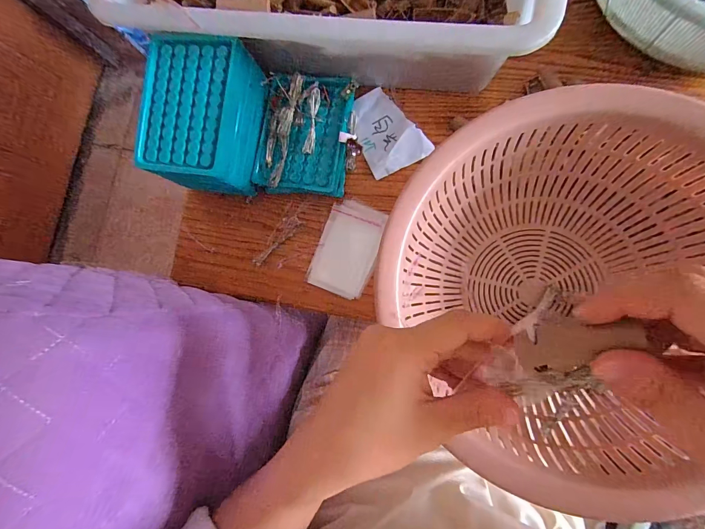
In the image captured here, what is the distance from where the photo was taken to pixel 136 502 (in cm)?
23.4

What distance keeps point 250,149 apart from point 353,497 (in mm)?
360

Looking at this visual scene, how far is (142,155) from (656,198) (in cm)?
46.6

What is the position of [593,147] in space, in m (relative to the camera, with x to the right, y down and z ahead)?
(0.198, -0.096, 0.278)

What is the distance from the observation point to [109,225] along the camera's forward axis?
1.04 metres

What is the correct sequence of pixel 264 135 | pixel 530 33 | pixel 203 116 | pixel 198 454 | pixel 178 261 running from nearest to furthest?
pixel 530 33 → pixel 198 454 → pixel 203 116 → pixel 264 135 → pixel 178 261

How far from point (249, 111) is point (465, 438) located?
359mm

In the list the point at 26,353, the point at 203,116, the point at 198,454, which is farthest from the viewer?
the point at 203,116

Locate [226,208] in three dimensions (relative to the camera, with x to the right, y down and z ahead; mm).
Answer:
(-150, -67, 401)

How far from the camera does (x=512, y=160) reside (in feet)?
0.98

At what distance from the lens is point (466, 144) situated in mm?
255

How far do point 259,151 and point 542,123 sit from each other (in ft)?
0.90

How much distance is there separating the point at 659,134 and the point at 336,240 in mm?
288

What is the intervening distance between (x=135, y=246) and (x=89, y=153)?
304mm

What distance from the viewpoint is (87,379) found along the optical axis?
0.19m

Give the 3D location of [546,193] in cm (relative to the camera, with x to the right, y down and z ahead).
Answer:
(18.7, -6.8, 32.7)

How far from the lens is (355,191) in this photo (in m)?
0.38

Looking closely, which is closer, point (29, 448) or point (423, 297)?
point (29, 448)

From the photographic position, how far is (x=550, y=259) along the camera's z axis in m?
0.34

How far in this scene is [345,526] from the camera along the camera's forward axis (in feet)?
0.93

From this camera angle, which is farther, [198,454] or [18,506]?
[198,454]

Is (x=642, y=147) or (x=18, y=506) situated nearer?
(x=18, y=506)

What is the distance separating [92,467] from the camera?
200 mm
